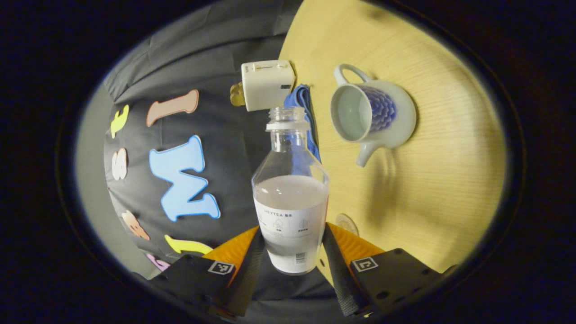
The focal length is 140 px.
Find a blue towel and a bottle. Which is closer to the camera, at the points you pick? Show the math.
Blue towel: pixel (297, 99), depth ≈ 31.1 cm
Bottle: pixel (290, 180), depth ≈ 9.5 cm
Comparison: 9.5 < 31.1
Closer to the camera: bottle
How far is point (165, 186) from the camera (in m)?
0.460
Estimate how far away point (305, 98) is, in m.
0.316
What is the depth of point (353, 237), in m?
0.102
